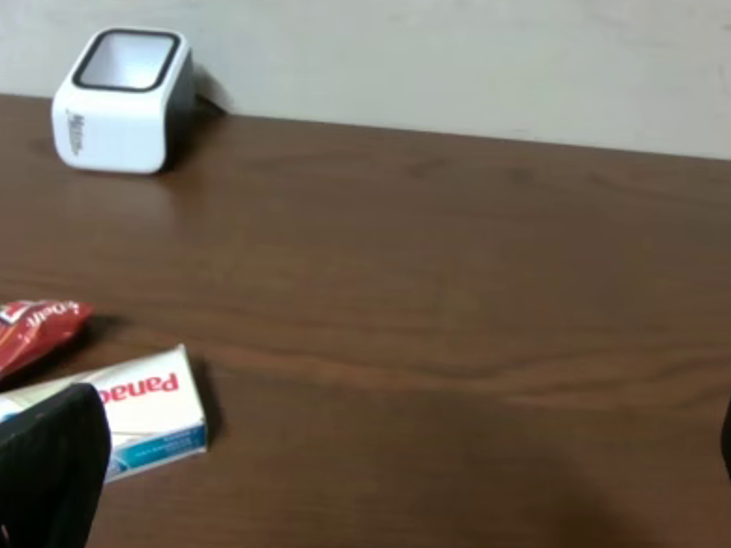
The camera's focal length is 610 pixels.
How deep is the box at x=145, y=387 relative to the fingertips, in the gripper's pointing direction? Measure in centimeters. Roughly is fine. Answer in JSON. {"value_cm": 14}
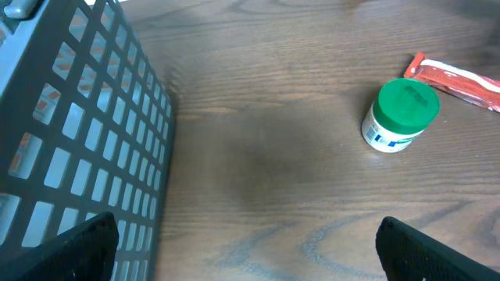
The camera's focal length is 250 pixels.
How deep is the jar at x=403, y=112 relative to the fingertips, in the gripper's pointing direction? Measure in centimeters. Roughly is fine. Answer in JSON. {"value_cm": 20}
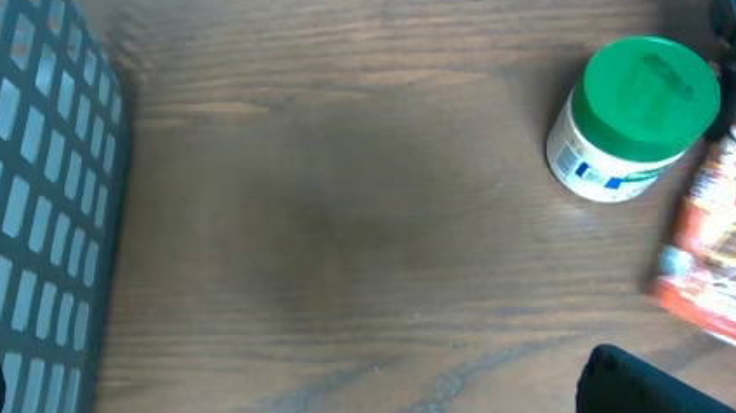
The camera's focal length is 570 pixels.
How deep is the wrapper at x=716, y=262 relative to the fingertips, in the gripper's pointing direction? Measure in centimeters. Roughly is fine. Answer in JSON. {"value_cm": 20}
